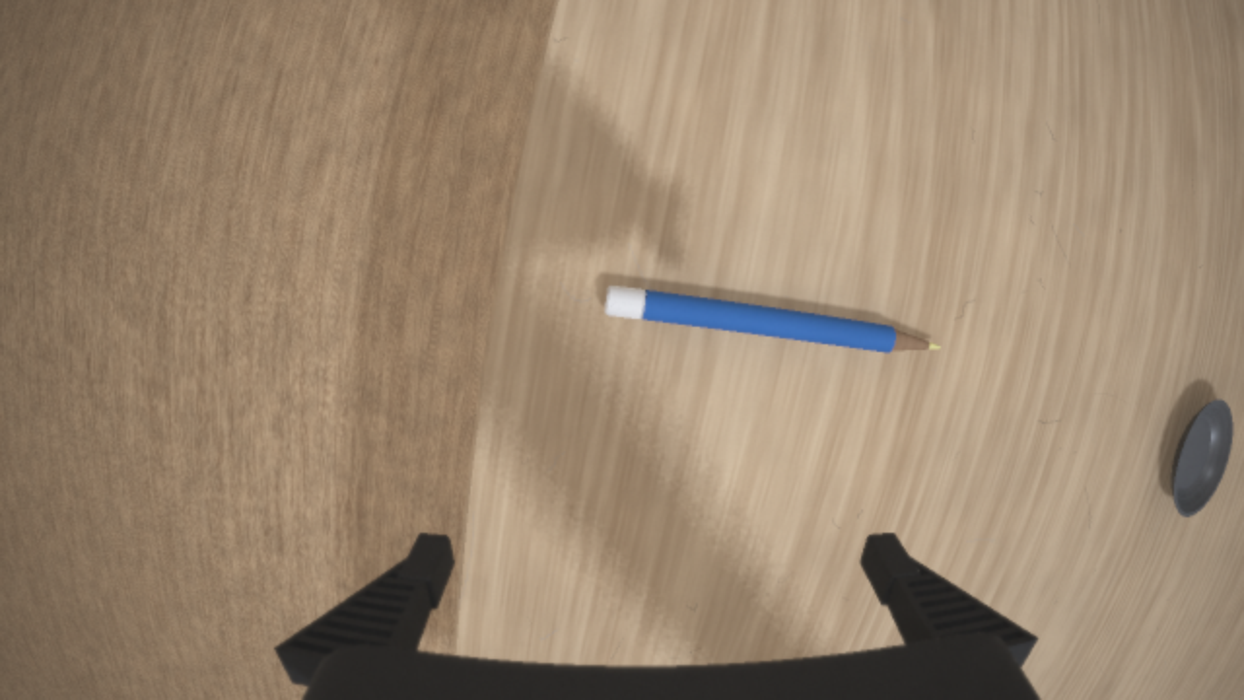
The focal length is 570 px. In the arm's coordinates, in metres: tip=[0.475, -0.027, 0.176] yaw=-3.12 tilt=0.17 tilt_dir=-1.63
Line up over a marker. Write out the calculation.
Marker: pixel (759, 319)
Going straight down, the gripper lands at: (641, 426)
Gap right in the picture ≈ 0.043 m
Gap up in the picture ≈ 0.045 m
Picture right, in the arm's axes = (cos(yaw), sin(yaw)) = (cos(-3.12), sin(-3.12)) = (-1.000, -0.022)
Picture up, in the arm's axes = (-sin(yaw), cos(yaw)) = (0.022, -1.000)
Move = gap right × picture right + gap up × picture up = 0.043 × (-1.000, -0.022) + 0.045 × (0.022, -1.000) = (-0.042, -0.046) m
Target = tip + move = (0.475, -0.027) + (-0.042, -0.046) = (0.433, -0.073) m
Distance to move = √((-0.042)² + (-0.046)²) = 0.062 m
Lined up to begin with (within 0.02 m)? 0.062 ≥ 0.02, so no
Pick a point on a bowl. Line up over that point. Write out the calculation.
Bowl: pixel (1202, 457)
Going straight down, the gripper lands at: (641, 426)
Gap right in the picture ≈ 0.389 m
Gap up in the picture ≈ -0.037 m
Picture right, in the arm's axes = (cos(yaw), sin(yaw)) = (cos(-3.12), sin(-3.12)) = (-1.000, -0.022)
Picture up, in the arm's axes = (-sin(yaw), cos(yaw)) = (0.022, -1.000)
Move = gap right × picture right + gap up × picture up = 0.389 × (-1.000, -0.022) + (-0.037) × (0.022, -1.000) = (-0.390, 0.028) m
Target = tip + move = (0.475, -0.027) + (-0.390, 0.028) = (0.085, 0.001) m
Distance to move = √((-0.390)² + 0.028²) = 0.391 m
Lined up to begin with (within 0.02 m)? 0.391 ≥ 0.02, so no
